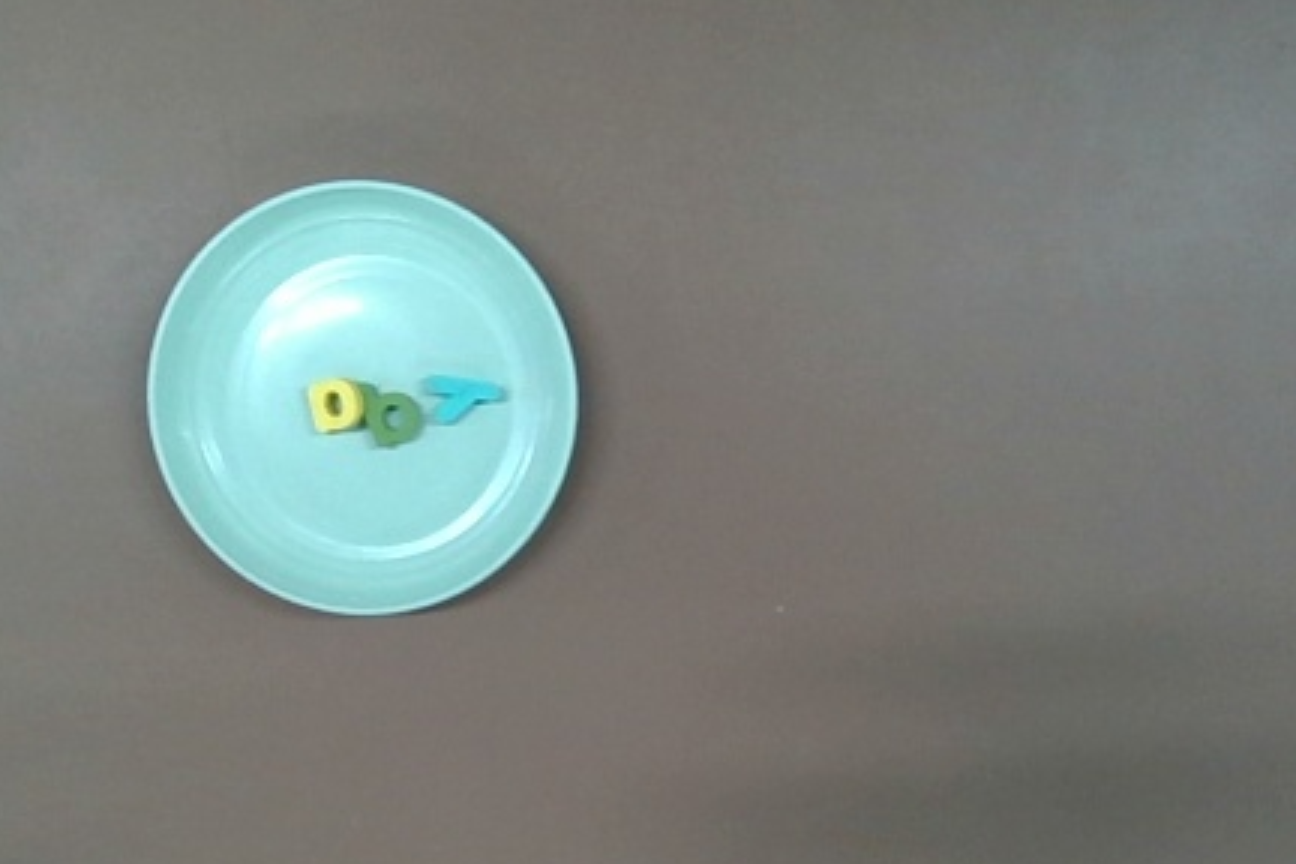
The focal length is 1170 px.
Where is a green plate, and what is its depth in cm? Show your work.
Position in the image: (361, 268)
Opposite edges: (208, 244), (518, 554)
Size in pixels = √((518 − 208)² + (554 − 244)²) = 438 px
Actual size ≈ 20.2 cm
Distance = focal length × actual size / size in pixels = 1170 × 20.2 / 438 = 54.0 cm
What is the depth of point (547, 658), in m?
0.58
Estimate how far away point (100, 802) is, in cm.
59.9
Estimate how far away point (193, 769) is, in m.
0.59
